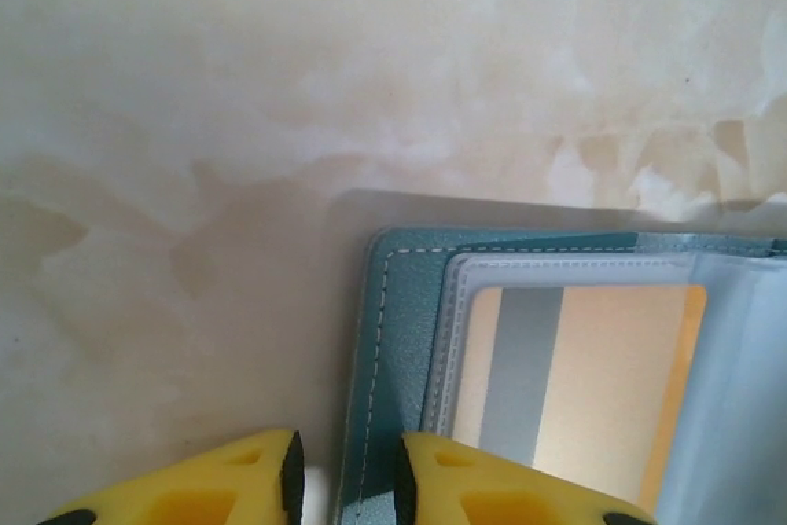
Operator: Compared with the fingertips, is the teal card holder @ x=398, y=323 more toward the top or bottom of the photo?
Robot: top
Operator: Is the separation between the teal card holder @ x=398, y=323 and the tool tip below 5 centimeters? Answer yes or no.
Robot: yes
